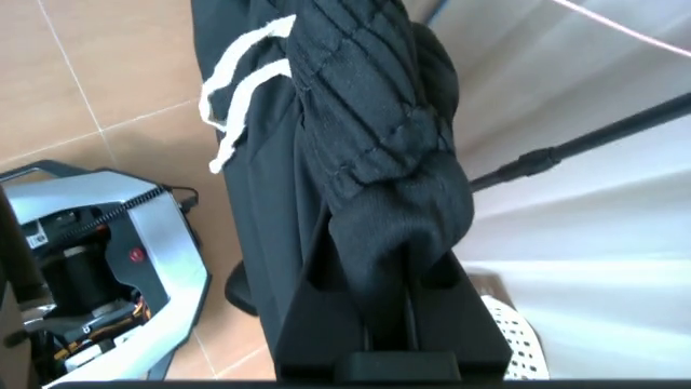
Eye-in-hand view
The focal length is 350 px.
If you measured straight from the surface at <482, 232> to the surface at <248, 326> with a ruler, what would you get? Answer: about 29.9 inches
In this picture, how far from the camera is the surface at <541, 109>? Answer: about 27.7 inches
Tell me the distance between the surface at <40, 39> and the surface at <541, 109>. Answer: about 55.5 inches
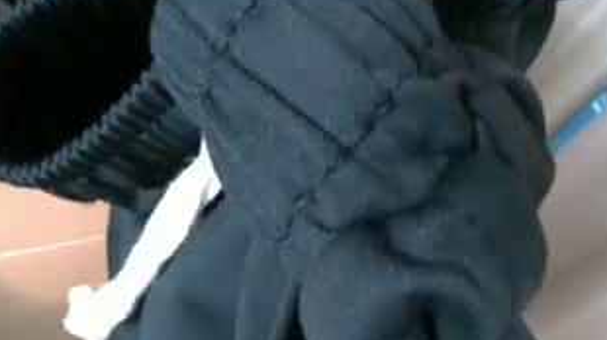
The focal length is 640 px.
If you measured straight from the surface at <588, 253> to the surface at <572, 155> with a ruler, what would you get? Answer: about 6.1 inches
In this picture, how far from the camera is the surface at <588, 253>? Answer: about 34.1 inches
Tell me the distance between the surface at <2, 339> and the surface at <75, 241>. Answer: about 8.8 inches
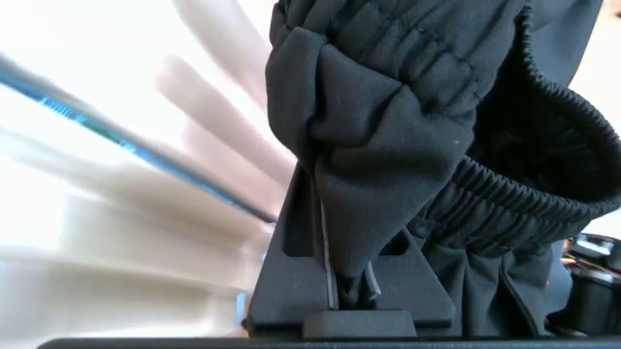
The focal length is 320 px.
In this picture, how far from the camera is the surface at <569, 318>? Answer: about 29.9 inches
